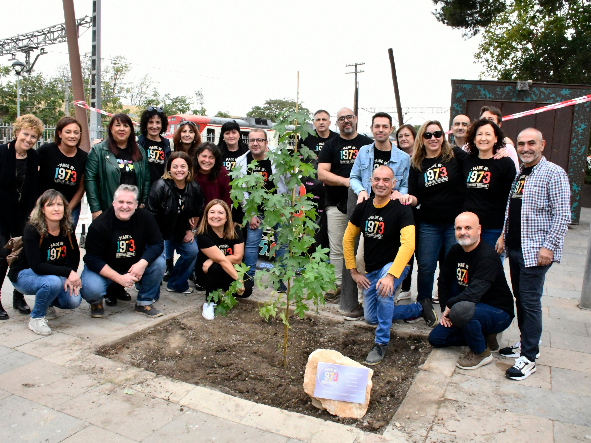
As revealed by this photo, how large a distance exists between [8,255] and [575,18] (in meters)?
24.9

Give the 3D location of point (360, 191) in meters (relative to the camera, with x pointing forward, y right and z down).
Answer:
(4.34, 0.61, -0.28)

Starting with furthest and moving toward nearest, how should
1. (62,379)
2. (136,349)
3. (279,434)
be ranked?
(136,349) → (62,379) → (279,434)

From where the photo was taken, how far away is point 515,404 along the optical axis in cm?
303

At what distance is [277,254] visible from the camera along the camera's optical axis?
5.34m

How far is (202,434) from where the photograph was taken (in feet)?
8.65

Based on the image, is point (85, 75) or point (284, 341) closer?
point (284, 341)

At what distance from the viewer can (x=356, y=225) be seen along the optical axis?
13.8ft

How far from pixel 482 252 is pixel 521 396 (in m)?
1.10

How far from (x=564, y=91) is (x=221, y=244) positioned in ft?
29.8

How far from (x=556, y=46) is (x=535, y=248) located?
2169cm

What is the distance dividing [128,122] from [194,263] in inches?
68.5

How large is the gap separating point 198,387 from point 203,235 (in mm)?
2036

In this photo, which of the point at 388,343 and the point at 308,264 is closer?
the point at 308,264

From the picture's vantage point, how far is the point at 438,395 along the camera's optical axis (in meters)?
3.11

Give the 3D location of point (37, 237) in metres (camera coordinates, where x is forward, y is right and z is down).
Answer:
(4.17, -2.29, 0.14)

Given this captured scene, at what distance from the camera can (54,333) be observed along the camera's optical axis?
411cm

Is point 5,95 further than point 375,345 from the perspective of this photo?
Yes

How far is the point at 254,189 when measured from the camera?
342 centimetres

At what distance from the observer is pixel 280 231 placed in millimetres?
3434

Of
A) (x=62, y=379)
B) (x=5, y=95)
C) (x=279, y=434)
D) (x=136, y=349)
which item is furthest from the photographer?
(x=5, y=95)

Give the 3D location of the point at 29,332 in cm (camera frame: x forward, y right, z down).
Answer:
(412, -234, 97)

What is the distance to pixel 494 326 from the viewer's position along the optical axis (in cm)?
370
